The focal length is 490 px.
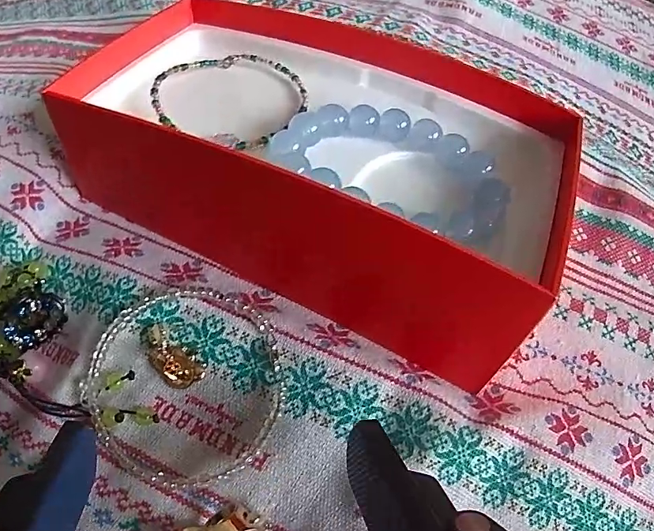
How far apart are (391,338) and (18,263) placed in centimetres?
14.6

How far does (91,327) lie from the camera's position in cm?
15.1

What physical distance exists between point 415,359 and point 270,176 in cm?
7.3

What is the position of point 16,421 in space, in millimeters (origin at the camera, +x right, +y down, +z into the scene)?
(-101, 51, 129)

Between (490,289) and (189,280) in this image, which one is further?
(189,280)

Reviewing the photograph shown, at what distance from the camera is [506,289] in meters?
0.11

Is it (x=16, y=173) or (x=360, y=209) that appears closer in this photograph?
(x=360, y=209)

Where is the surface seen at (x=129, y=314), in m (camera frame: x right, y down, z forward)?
(-0.065, 0.016, 0.151)

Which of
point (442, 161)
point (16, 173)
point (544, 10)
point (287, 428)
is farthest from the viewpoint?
point (544, 10)

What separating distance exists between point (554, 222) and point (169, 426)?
13.6 centimetres

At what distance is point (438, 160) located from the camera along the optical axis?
161 millimetres

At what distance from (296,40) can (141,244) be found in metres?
0.11

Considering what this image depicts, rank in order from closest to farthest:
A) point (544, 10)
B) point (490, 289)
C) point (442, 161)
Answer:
point (490, 289), point (442, 161), point (544, 10)

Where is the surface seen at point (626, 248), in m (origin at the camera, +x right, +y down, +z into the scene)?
(0.141, -0.010, 0.194)

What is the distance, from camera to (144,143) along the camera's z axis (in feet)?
0.47

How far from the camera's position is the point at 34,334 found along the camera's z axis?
144mm

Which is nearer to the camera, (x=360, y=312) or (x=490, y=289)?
(x=490, y=289)

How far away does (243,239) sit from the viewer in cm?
15.5

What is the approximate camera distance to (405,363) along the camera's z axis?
0.507 ft

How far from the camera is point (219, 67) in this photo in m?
0.19

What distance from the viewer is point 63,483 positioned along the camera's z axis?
79mm

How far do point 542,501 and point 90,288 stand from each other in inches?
6.69

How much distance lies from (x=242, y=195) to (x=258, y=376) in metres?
0.06
